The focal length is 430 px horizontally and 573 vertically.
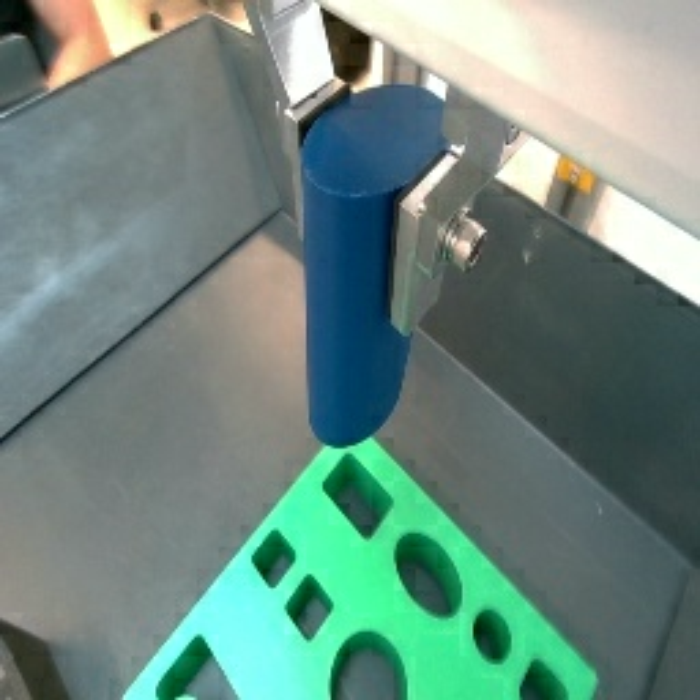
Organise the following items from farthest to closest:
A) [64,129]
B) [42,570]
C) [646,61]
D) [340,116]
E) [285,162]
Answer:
[285,162], [64,129], [42,570], [340,116], [646,61]

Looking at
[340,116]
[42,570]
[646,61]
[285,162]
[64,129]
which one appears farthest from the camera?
[285,162]

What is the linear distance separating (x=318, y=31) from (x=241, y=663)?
11.57 inches

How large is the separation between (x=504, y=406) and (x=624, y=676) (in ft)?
0.633

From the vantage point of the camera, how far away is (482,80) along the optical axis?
74mm

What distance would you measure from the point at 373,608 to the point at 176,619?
0.552ft

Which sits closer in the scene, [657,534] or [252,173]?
[657,534]

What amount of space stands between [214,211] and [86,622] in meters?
0.352

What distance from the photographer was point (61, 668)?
1.103ft

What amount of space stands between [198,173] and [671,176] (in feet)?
1.684

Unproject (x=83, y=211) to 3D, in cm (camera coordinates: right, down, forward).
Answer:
(-26.5, -10.6, 43.3)

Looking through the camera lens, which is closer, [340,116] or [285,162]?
[340,116]

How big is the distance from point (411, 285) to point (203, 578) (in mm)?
327

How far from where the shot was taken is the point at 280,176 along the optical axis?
0.557 meters

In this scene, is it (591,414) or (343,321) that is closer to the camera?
(343,321)

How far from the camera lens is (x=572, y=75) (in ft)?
0.210

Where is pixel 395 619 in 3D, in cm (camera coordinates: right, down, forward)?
(3.8, 14.5, 30.5)

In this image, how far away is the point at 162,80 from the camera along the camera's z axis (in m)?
0.456

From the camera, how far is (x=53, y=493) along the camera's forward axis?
404mm

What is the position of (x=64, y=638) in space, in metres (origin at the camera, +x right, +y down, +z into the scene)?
(-0.227, 0.177, 0.346)

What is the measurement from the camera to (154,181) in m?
0.473

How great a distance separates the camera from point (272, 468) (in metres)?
0.413

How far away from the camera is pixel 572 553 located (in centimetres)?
37.2
